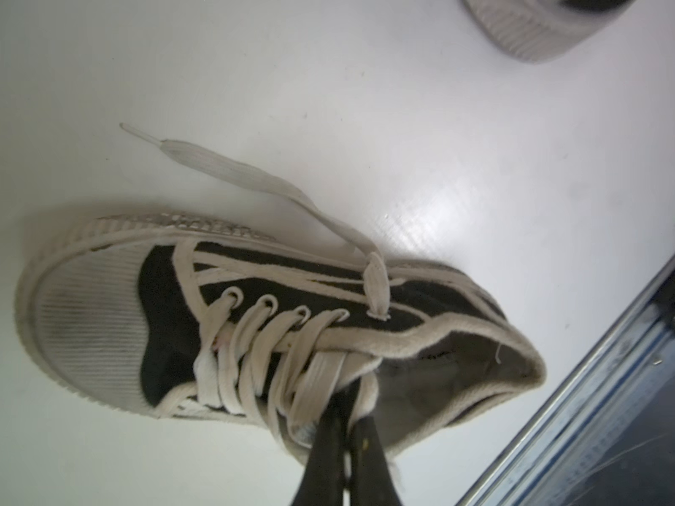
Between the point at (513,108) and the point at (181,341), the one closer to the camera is the point at (181,341).
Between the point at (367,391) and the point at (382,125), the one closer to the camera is the point at (367,391).
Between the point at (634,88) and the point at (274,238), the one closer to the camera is the point at (274,238).
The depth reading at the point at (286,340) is 10.7 centimetres.
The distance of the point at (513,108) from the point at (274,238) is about 17.4 centimetres.
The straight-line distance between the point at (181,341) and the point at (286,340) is 5.0 centimetres.
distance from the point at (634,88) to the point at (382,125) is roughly 20.2 centimetres
